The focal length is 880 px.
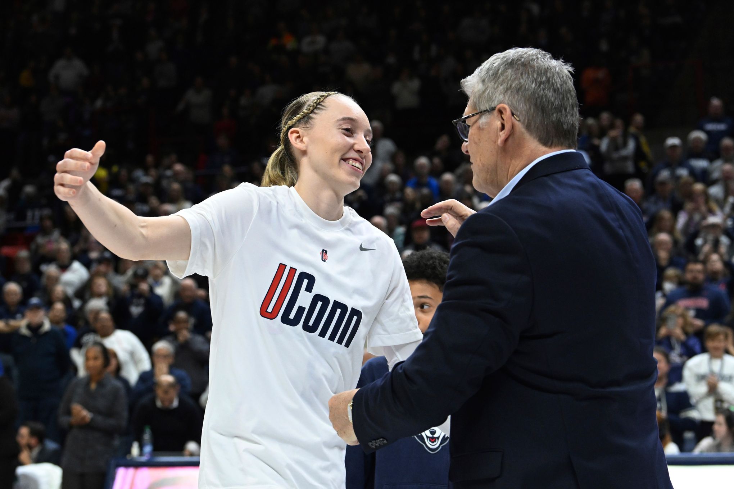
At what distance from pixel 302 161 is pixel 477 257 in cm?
119

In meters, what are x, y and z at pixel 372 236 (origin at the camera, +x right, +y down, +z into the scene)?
(0.02, -0.03, 3.26)

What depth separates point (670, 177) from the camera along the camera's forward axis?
12000mm

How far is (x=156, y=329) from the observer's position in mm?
11211

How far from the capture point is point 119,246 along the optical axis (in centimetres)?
257

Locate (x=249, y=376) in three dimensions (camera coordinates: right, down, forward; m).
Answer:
(-0.38, 0.43, 2.85)

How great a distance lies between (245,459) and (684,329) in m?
7.01

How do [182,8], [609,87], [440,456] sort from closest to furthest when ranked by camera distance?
[440,456]
[609,87]
[182,8]

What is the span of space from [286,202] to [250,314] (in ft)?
1.53

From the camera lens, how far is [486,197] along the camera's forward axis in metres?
11.7

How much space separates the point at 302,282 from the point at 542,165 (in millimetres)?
931

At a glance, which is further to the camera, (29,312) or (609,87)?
(609,87)

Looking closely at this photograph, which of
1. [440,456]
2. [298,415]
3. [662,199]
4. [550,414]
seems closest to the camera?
[550,414]

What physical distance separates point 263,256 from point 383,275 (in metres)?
0.47

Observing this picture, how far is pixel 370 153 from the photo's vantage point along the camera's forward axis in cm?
333

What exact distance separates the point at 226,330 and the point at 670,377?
617 centimetres

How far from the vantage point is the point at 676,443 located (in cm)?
763

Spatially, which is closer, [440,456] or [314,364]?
[314,364]

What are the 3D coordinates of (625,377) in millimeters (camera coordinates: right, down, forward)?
(676, 347, 2297)

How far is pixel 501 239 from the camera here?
90.0 inches

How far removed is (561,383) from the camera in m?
2.25

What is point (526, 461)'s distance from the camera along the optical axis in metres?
2.24

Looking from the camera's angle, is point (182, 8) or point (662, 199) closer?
point (662, 199)
